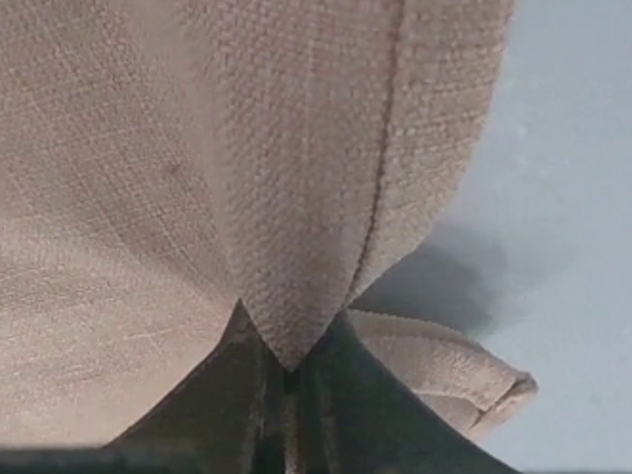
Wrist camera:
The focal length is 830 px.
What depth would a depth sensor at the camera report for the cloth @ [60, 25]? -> Its depth is about 11.2 centimetres.
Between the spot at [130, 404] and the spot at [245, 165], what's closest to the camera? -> The spot at [245, 165] sits closer.
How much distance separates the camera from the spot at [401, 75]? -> 10.4 centimetres, roughly.
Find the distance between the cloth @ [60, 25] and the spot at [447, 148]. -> The distance is about 5.7 centimetres.
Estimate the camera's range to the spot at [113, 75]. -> Roughly 11.9 centimetres from the viewpoint.
